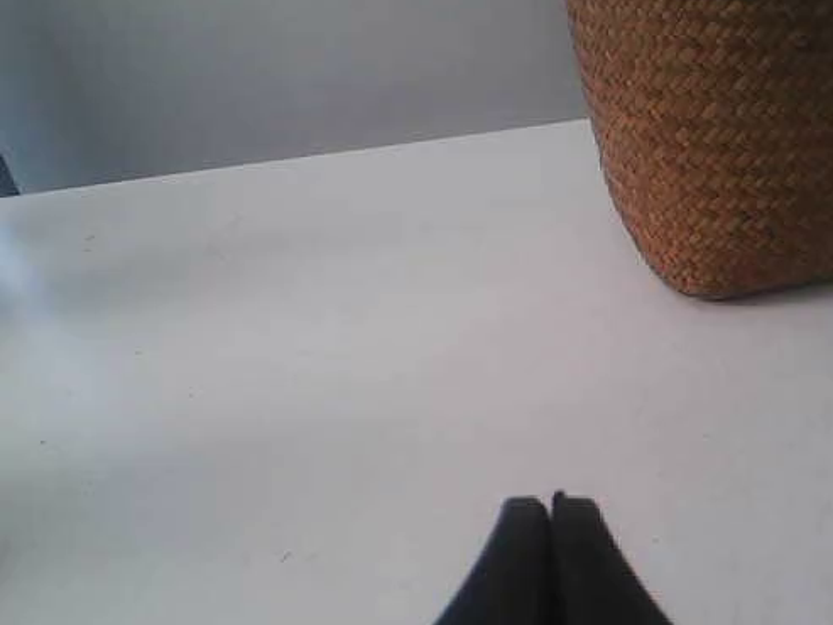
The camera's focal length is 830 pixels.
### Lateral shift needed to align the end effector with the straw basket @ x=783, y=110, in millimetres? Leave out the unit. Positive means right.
109

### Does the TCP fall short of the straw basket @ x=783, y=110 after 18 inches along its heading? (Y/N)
N.

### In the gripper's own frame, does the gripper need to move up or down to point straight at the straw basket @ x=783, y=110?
up

